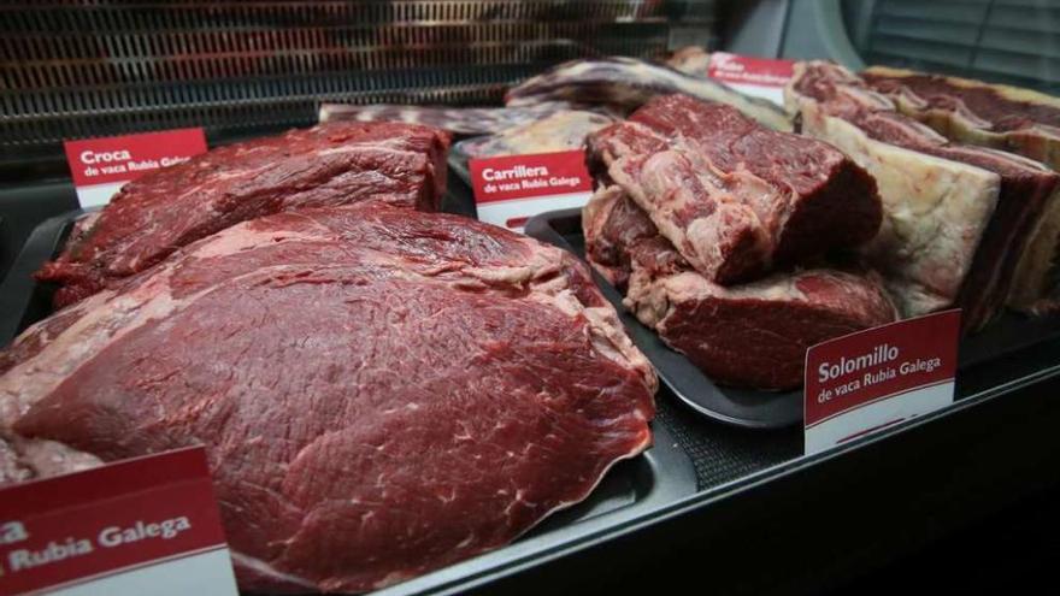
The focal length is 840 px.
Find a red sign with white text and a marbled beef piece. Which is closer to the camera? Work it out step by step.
Red sign with white text: at (879, 377), depth ≈ 45.1 cm
Marbled beef piece: at (728, 313), depth ≈ 50.4 cm
Comparison: 45.1 < 50.4
Closer: red sign with white text
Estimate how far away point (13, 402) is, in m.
0.369
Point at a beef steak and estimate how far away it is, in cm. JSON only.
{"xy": [251, 195], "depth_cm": 50.5}
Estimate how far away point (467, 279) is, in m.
0.437
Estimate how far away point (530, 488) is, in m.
0.393
